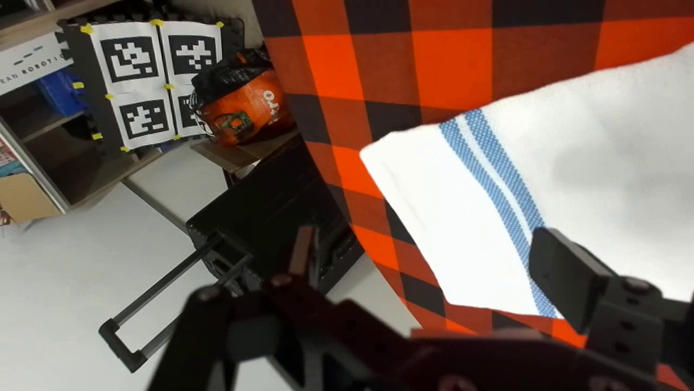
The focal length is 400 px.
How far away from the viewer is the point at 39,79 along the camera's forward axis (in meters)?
1.336

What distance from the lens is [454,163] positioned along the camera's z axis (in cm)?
24.0

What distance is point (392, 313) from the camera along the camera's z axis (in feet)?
4.180

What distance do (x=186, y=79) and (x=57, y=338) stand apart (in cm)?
98.4

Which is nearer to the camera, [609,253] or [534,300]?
[609,253]

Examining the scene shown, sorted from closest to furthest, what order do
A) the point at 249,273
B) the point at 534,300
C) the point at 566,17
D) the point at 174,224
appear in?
the point at 566,17
the point at 534,300
the point at 249,273
the point at 174,224

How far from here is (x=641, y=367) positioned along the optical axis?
0.259ft

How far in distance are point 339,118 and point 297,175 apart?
1039 millimetres

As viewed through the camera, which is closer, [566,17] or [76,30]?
[566,17]

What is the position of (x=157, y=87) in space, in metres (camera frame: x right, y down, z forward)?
(-0.711, -0.408, 1.486)

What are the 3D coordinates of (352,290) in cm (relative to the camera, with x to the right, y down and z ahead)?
(1.4, 31.0, 132.2)

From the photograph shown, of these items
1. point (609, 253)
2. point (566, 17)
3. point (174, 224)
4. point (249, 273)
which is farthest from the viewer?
point (174, 224)

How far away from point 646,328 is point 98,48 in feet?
5.160

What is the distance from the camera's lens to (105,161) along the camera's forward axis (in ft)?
5.559

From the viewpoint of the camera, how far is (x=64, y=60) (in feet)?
4.312

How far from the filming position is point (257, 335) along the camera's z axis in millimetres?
111

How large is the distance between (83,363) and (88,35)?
39.98 inches

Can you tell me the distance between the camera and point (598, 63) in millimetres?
160

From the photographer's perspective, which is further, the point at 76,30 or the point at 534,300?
the point at 76,30

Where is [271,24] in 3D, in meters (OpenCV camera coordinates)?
(-0.052, -0.118, 0.272)

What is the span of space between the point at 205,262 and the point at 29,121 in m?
0.865

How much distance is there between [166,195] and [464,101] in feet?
5.471

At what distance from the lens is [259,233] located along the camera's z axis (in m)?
1.141
